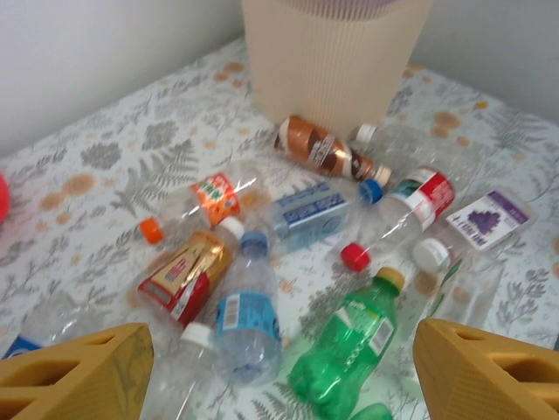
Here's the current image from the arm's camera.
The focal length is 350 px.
Query: If the white cap at (431, 255) and the crushed green bottle at (327, 378) got mixed up and traded places, where would the white cap at (431, 255) sit relative to the crushed green bottle at (327, 378) afterward, right or left?
Result: left
Query: A vertical line sweeps across the photo from right to left. Which does it reach last, the crushed green bottle at (327, 378) or the white cap at (431, 255)?
Result: the crushed green bottle
